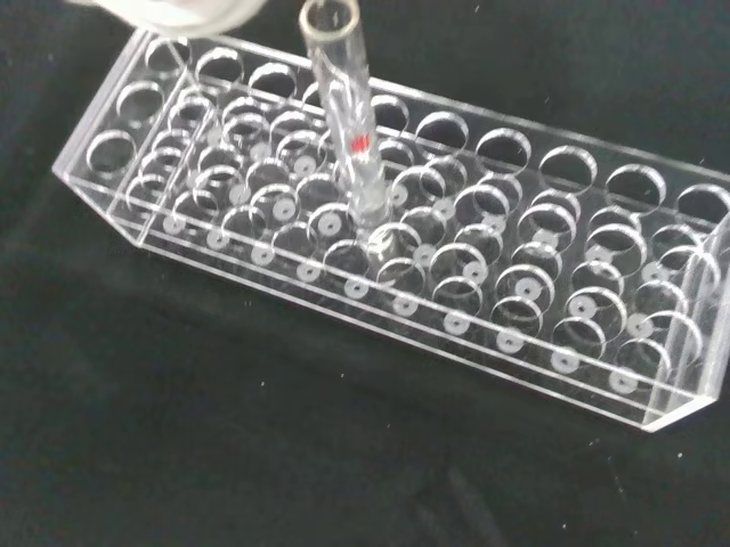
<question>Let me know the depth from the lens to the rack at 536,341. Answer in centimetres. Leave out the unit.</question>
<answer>29.5</answer>
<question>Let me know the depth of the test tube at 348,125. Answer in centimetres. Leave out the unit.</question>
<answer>21.8</answer>
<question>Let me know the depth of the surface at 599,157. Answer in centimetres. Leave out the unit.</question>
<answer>26.1</answer>
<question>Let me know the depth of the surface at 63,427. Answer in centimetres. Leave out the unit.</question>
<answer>30.9</answer>
